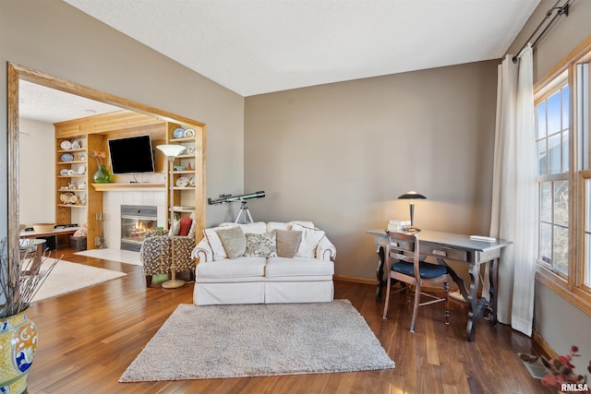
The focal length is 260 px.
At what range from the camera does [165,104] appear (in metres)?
3.14

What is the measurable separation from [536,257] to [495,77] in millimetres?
2124

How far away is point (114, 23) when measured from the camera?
8.20 feet

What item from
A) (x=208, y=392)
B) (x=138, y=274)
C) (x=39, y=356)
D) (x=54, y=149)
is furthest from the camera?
(x=54, y=149)

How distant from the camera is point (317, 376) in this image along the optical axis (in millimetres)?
1864

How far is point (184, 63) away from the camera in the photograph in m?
3.30

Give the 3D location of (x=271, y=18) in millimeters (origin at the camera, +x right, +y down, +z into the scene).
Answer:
(-226, -1649, 2436)

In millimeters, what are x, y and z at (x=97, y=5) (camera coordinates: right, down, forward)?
(-1701, -1641, 2260)

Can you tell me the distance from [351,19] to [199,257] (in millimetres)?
2957

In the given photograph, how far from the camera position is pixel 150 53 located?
2939mm

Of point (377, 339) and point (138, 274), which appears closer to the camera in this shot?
point (377, 339)

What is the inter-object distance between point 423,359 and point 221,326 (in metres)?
1.77

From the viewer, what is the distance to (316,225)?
13.4 feet

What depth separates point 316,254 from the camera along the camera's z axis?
3344 mm

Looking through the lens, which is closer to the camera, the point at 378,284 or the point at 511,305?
the point at 511,305

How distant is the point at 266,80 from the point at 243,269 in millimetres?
2672

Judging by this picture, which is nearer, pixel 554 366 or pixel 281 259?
pixel 554 366

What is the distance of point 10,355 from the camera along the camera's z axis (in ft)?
5.23

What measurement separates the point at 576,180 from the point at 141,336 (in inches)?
144

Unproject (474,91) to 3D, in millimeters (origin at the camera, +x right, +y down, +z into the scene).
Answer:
(2185, -1287, 3219)

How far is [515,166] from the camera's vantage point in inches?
99.3

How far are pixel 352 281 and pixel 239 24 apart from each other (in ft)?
11.3

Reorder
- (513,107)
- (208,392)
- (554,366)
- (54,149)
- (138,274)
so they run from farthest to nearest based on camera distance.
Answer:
1. (54,149)
2. (138,274)
3. (513,107)
4. (208,392)
5. (554,366)
